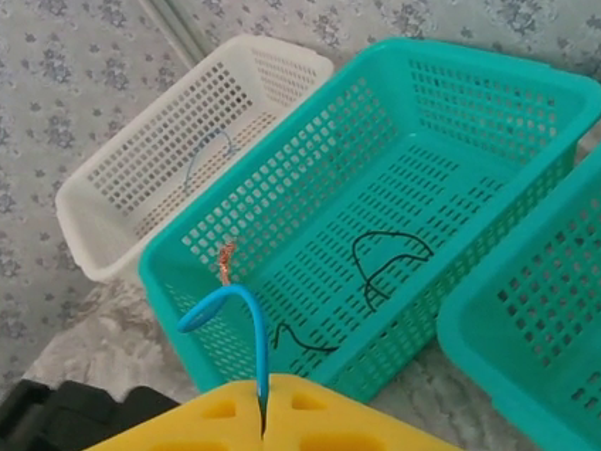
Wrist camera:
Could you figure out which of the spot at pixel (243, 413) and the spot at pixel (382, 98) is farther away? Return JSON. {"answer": "spot at pixel (382, 98)"}
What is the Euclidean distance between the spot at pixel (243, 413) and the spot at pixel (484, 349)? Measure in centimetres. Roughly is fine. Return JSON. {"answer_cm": 29}
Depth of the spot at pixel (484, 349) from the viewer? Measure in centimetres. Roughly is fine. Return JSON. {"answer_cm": 34}
